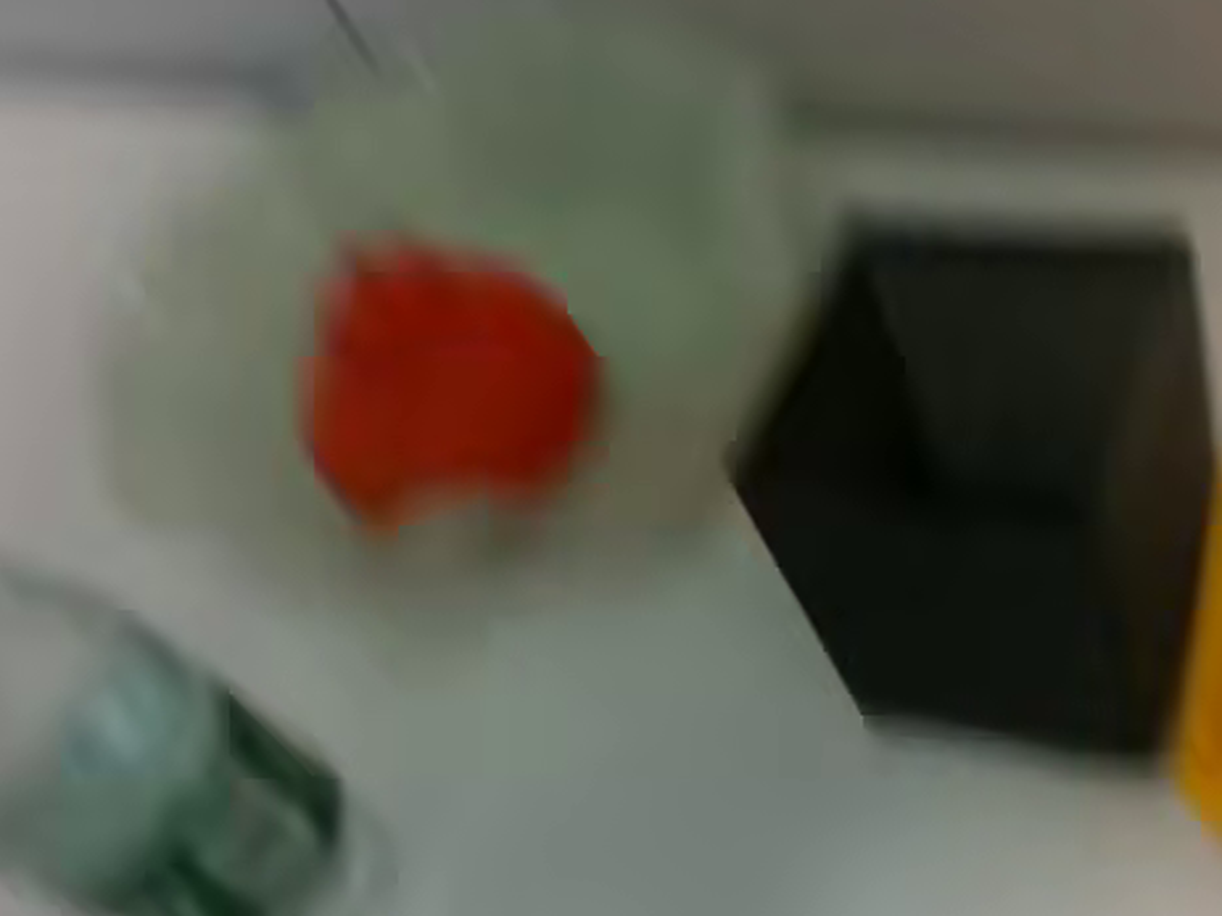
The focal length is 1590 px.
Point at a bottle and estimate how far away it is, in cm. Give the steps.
Location: (69, 753)
Edge pixels: (26, 881), (152, 631)
Apparent span = sqrt((152 - 26)^2 + (881 - 631)^2) = 280 px
Actual span ≈ 5.8 cm
Distance = focal length * actual span / apparent span = 1590 * 5.8 / 280 = 32.9 cm
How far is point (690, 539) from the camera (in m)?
0.46
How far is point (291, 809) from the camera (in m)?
0.38
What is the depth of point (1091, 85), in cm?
46.4
